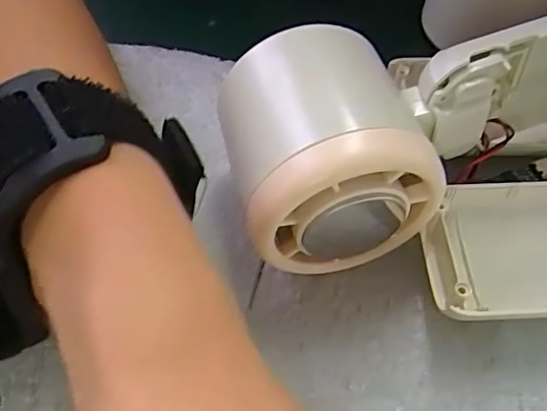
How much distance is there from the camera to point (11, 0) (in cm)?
18.5

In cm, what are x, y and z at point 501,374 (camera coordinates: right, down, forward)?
(6.7, 5.0, 16.8)

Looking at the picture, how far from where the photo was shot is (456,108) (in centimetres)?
16.6

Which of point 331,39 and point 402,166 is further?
point 331,39

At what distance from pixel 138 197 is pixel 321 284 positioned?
77 mm

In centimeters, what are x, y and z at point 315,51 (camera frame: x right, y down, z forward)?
(1.3, -4.6, 17.2)

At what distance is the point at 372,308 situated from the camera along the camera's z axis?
0.593 ft

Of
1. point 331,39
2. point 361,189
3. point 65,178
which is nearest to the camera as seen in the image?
point 65,178

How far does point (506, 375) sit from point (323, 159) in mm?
87

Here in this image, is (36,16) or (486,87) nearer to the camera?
(486,87)

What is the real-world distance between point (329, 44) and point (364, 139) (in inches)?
1.72

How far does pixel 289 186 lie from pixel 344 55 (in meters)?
0.051

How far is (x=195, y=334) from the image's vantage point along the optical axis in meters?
0.103

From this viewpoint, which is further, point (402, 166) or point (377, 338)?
point (377, 338)

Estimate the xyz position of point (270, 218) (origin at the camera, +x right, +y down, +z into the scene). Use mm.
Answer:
(-1, 3, 152)

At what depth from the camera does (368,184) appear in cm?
14.7

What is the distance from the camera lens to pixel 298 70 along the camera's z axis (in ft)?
0.586

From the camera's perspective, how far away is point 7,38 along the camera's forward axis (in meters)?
0.181

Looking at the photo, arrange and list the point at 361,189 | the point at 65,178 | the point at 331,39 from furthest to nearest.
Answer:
the point at 331,39 → the point at 361,189 → the point at 65,178

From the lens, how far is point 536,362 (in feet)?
0.558

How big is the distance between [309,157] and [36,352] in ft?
0.317

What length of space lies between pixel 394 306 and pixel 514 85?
81 mm

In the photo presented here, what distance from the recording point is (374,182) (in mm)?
147
